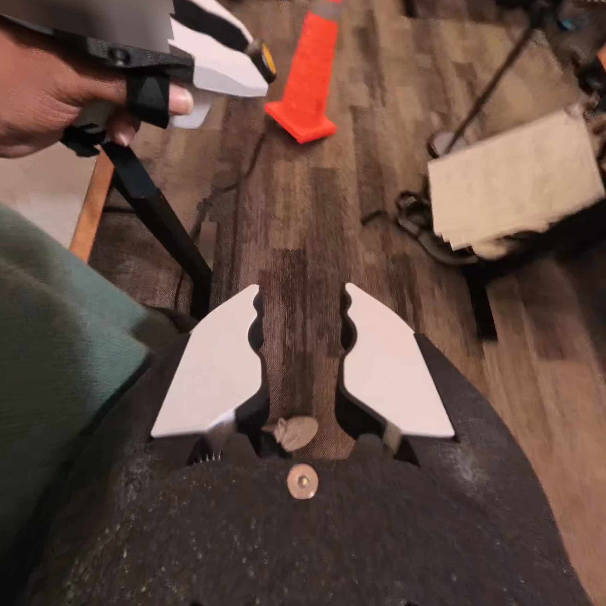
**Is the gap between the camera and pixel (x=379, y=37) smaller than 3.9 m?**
yes

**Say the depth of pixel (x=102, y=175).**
0.37 m

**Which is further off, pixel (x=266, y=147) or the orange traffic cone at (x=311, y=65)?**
pixel (x=266, y=147)

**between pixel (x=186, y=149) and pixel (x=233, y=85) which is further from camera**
pixel (x=186, y=149)

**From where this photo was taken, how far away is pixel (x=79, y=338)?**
0.09 m

